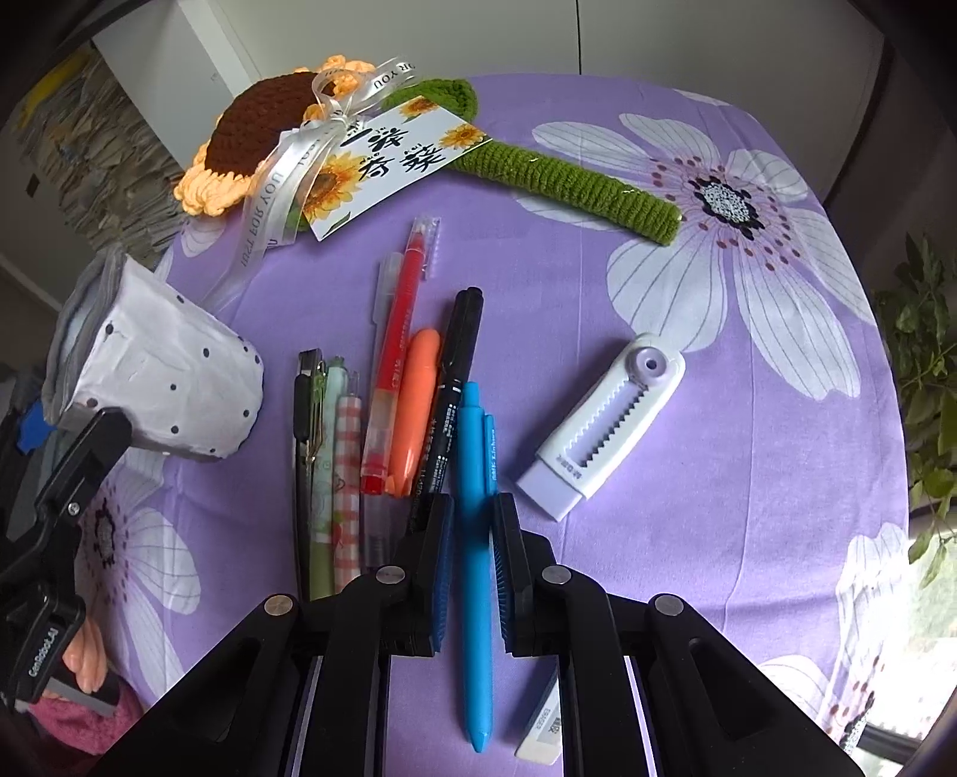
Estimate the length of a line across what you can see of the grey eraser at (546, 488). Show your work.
Physical span ≈ 1.9 cm
Opposite edges: (526, 471), (571, 509)
Span in pixels = √((571 − 526)² + (509 − 471)²) = 59 px
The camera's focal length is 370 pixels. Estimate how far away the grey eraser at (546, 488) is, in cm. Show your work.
Distance from the camera = focal length × physical span ÷ span in pixels = 370 × 1.9 ÷ 59 = 11.9 cm
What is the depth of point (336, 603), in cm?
7.1
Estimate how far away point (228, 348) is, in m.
0.131
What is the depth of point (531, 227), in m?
0.171
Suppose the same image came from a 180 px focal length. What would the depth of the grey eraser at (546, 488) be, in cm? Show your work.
Distance from the camera = focal length × physical span ÷ span in pixels = 180 × 1.9 ÷ 59 = 5.8 cm
